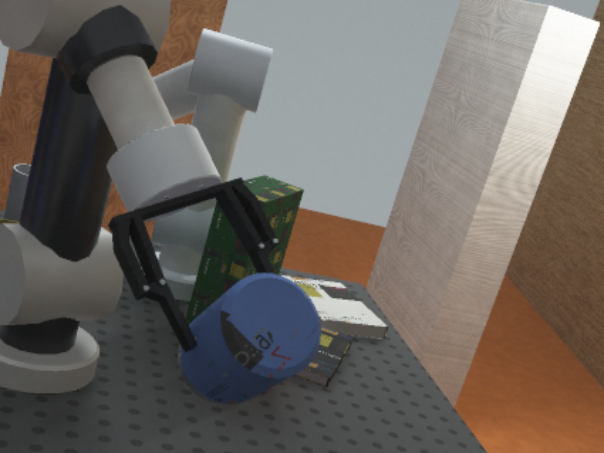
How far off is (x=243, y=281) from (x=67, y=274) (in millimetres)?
291

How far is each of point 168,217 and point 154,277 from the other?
557 millimetres

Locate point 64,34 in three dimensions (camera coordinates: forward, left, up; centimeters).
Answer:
(75.0, 19.5, 15.7)

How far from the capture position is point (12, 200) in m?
1.391

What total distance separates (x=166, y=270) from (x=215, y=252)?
20.8 cm

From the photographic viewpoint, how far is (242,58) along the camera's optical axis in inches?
47.67

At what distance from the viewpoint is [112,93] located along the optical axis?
0.758m

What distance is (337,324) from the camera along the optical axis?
1340mm

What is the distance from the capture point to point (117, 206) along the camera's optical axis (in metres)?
2.494

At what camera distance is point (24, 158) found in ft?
7.879

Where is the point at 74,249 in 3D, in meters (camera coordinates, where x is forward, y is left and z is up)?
(0.917, 0.233, -0.024)

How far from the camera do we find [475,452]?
3.566 ft

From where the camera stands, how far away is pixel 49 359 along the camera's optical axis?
93.4 centimetres

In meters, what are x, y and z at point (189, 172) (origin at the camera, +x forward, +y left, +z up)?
(0.733, 0.092, 0.044)

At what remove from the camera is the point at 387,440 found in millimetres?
1050

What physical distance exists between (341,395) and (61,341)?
1.226ft
